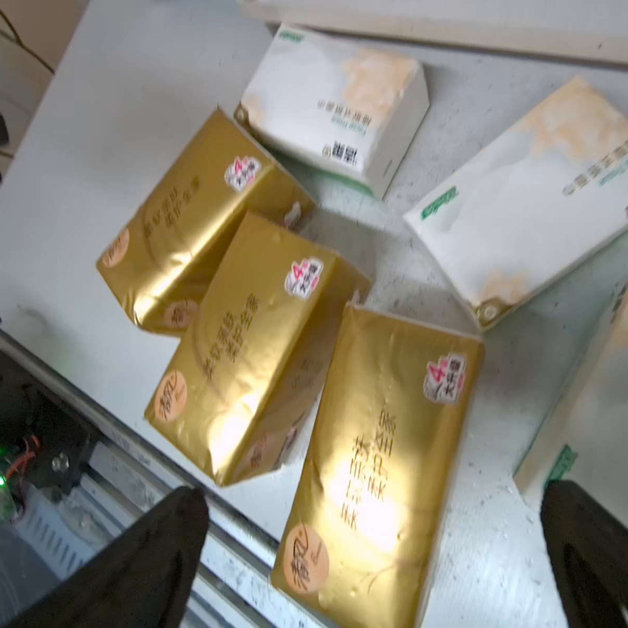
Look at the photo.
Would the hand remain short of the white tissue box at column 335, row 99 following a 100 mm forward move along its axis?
yes
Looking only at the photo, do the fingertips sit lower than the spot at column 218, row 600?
no
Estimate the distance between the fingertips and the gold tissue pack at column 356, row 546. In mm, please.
112
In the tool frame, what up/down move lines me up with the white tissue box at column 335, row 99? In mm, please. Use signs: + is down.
-101
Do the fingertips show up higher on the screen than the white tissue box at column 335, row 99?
no
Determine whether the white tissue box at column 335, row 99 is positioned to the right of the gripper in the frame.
no
